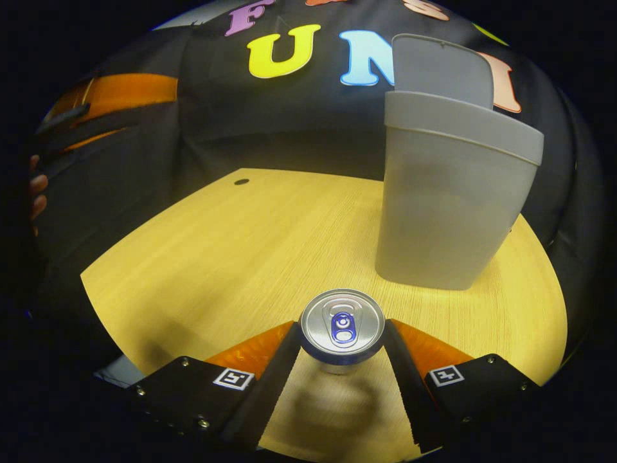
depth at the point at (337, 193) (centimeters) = 51.9
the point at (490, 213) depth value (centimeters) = 15.1
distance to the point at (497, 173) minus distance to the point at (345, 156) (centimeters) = -50.3
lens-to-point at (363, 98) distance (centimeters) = 48.4
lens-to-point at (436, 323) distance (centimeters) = 20.0
